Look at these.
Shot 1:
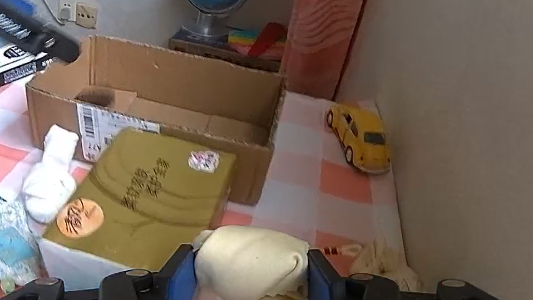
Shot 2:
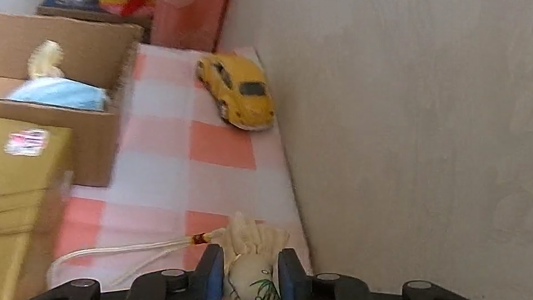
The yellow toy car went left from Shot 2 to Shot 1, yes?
No.
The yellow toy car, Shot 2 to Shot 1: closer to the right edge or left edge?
Right edge.
